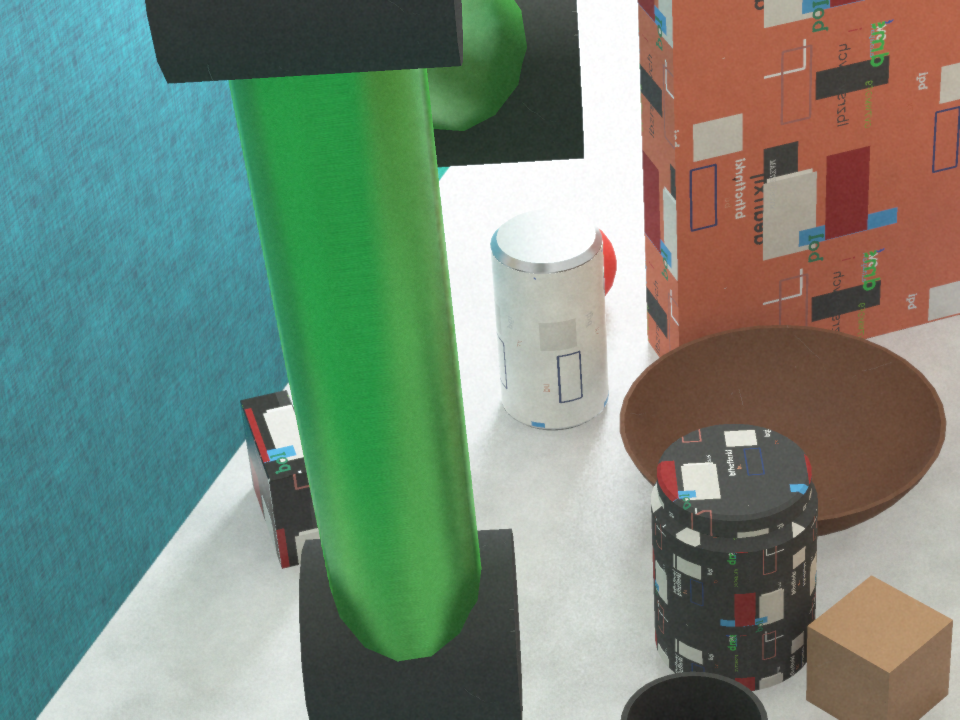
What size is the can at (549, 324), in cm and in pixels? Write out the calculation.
Real span ≈ 13.4 cm
Endpoints: (544, 209), (555, 429)
Span in pixels = √((555 - 544)² + (429 - 209)²) = 220 px
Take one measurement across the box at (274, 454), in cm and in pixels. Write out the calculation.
Real span ≈ 10.1 cm
Endpoints: (263, 395), (296, 564)
Span in pixels = √((296 - 263)² + (564 - 395)²) = 172 px
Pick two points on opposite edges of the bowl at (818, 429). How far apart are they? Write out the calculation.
Real span ≈ 18.2 cm
Endpoints: (638, 376), (932, 464)
Span in pixels = √((932 - 638)² + (464 - 376)²) = 307 px
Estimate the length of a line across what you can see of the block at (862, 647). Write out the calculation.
Real span ≈ 7.3 cm
Endpoints: (807, 646), (950, 649)
Span in pixels = √((950 - 807)² + (649 - 646)²) = 143 px
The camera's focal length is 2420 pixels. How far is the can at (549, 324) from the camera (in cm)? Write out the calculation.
Depth = focal length · real span / span in pixels = 2420 · 13.4 / 220 = 147.4 cm
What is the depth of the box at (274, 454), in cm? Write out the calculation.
Depth = focal length · real span / span in pixels = 2420 · 10.1 / 172 = 142.1 cm
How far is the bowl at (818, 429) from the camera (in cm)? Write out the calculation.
Depth = focal length · real span / span in pixels = 2420 · 18.2 / 307 = 143.5 cm
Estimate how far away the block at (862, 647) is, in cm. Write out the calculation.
Depth = focal length · real span / span in pixels = 2420 · 7.3 / 143 = 123.5 cm
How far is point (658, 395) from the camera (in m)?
1.433
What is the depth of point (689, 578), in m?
1.232
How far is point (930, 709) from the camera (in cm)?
125.5
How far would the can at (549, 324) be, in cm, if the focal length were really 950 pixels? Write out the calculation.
Depth = focal length · real span / span in pixels = 950 · 13.4 / 220 = 57.9 cm
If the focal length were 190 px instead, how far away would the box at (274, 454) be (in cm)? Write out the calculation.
Depth = focal length · real span / span in pixels = 190 · 10.1 / 172 = 11.2 cm
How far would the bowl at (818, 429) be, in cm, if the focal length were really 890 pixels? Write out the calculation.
Depth = focal length · real span / span in pixels = 890 · 18.2 / 307 = 52.8 cm
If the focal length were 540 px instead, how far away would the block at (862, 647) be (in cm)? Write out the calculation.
Depth = focal length · real span / span in pixels = 540 · 7.3 / 143 = 27.6 cm
